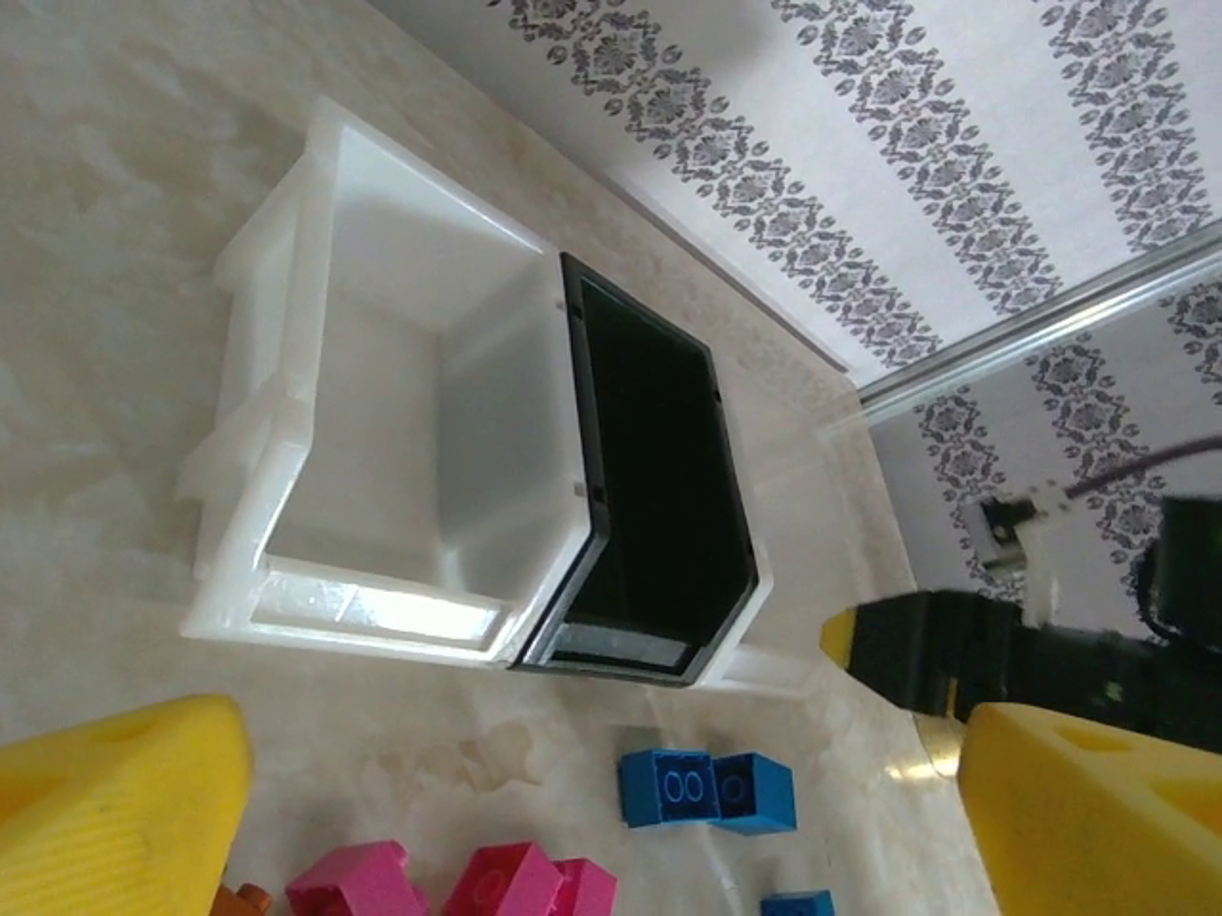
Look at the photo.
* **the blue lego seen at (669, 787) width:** 3.3 cm.
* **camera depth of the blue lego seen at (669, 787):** 35.4 cm.
